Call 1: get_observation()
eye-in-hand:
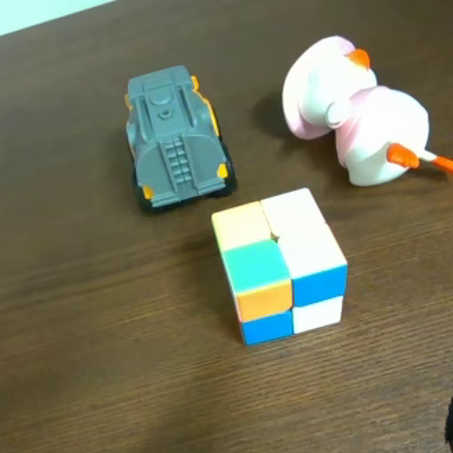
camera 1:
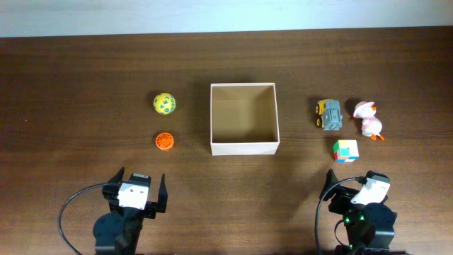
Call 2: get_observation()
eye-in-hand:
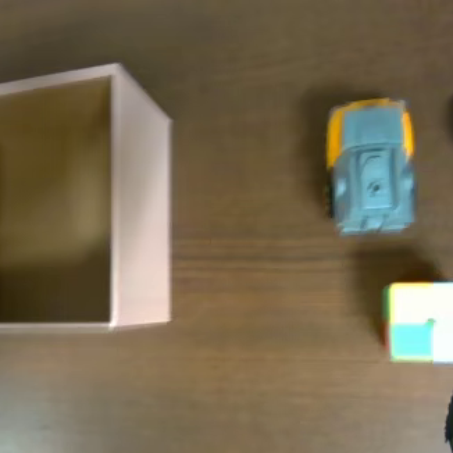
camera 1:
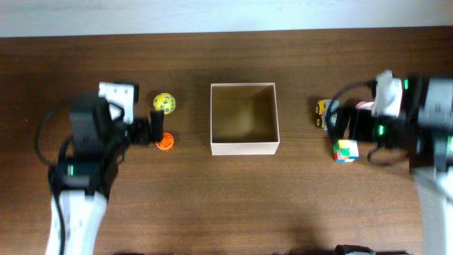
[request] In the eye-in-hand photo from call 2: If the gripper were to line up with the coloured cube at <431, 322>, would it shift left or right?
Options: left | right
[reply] right
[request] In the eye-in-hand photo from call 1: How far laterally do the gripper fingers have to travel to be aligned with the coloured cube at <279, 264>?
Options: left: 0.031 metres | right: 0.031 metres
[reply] right: 0.031 metres
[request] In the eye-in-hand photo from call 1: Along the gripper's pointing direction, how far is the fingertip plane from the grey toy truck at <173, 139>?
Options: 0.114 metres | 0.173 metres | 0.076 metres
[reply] 0.173 metres
